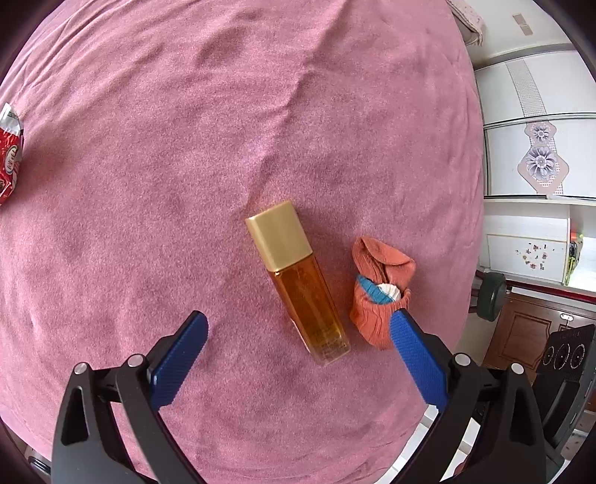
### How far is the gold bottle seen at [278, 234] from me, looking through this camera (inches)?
5.0 in

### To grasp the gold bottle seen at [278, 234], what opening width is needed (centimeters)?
2.9 cm

